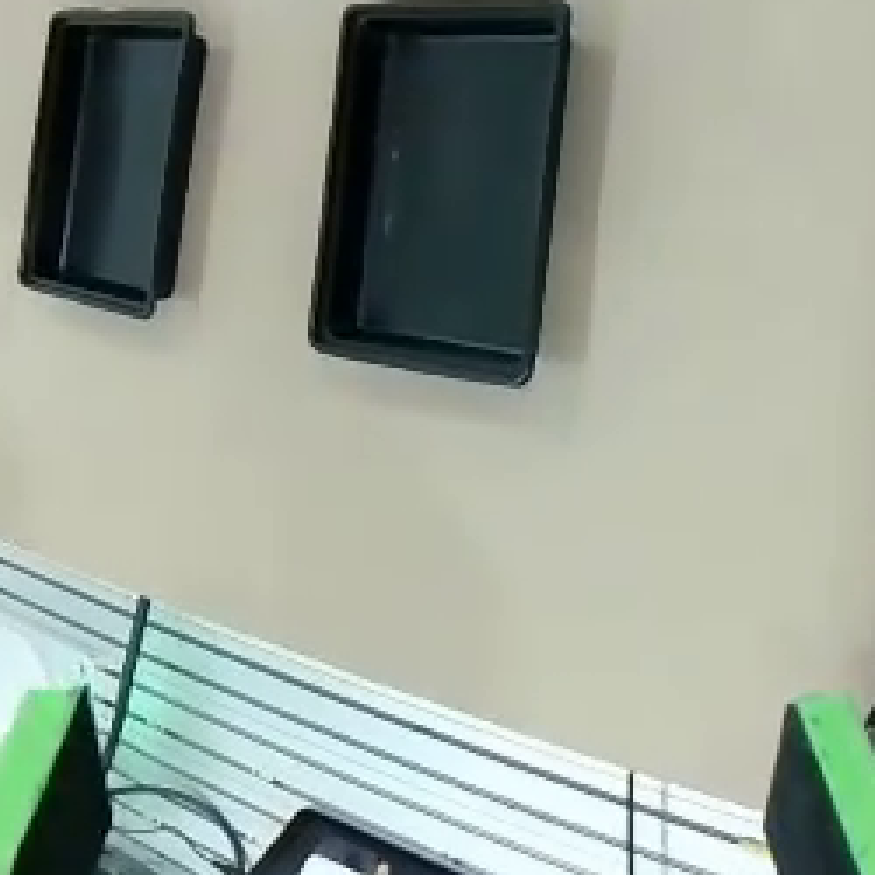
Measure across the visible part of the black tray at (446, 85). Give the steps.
Physical size ≈ 19.0 cm
Edge pixels: (421, 368), (461, 3)
Size in the image = √((461 - 421)² + (368 - 3)²) = 367 px
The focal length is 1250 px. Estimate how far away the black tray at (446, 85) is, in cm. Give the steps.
Depth = focal length × physical size / size in the image = 1250 × 19.0 / 367 = 64.7 cm
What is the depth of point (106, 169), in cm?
81.8
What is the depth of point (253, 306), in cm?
74.6
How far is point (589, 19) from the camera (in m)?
0.605
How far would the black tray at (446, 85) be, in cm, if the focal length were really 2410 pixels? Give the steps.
Depth = focal length × physical size / size in the image = 2410 × 19.0 / 367 = 124.8 cm
